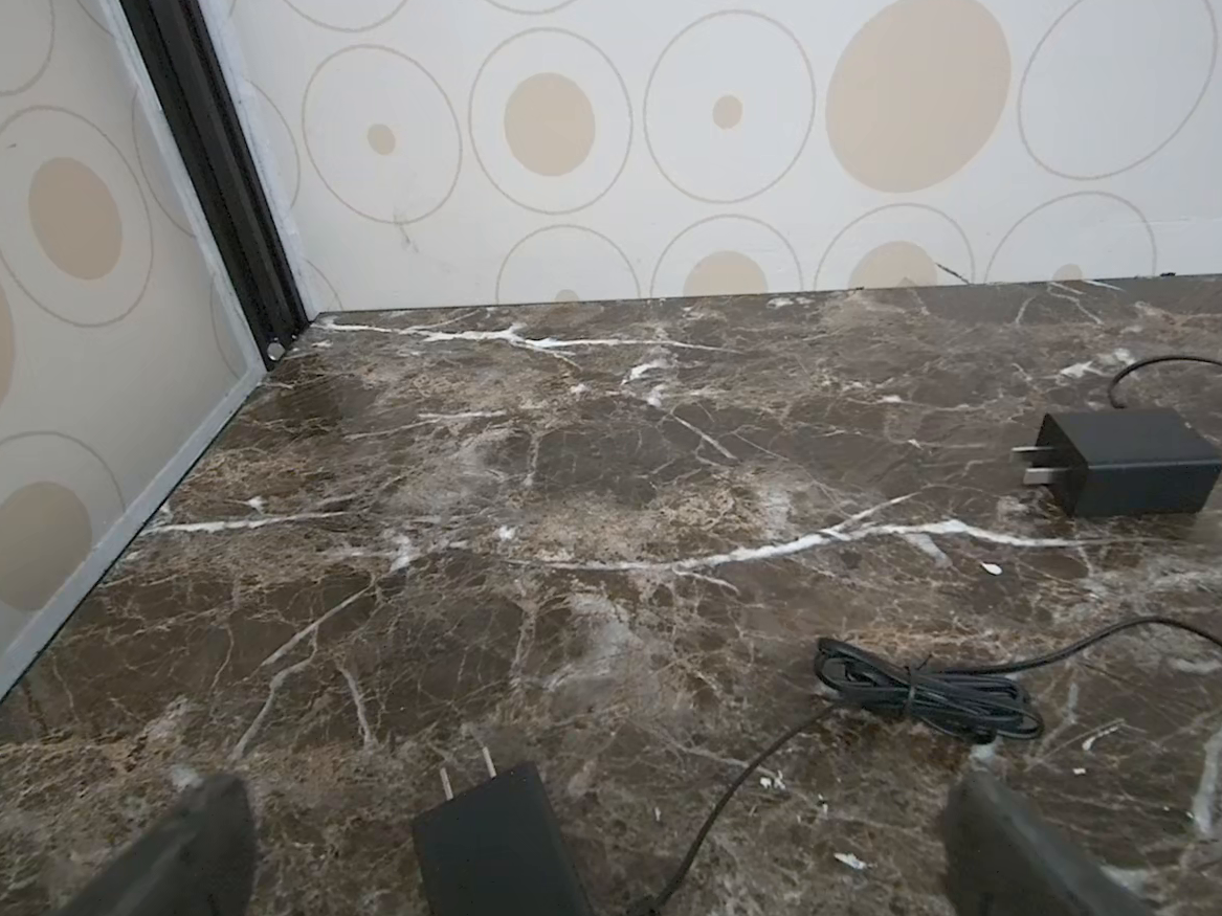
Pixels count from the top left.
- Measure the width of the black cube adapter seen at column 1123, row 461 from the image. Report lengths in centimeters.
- ~4.0 centimeters.
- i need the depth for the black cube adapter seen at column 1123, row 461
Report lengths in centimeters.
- ~26.1 centimeters.
